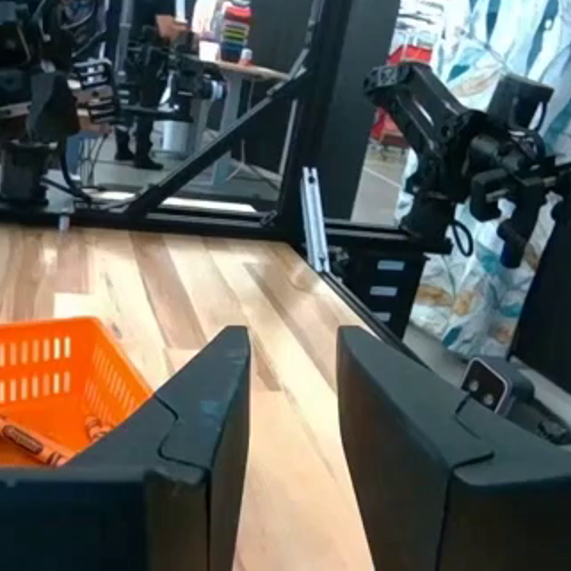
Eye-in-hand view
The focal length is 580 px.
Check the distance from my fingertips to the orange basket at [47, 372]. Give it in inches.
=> Measured from the fingertips, the orange basket at [47, 372] is 12.5in away.
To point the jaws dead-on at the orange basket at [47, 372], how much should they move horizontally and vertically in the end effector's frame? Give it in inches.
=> The in-plane displacement from the gripper axis to the orange basket at [47, 372] amounts to 5.7in to the left and 5.9in down.
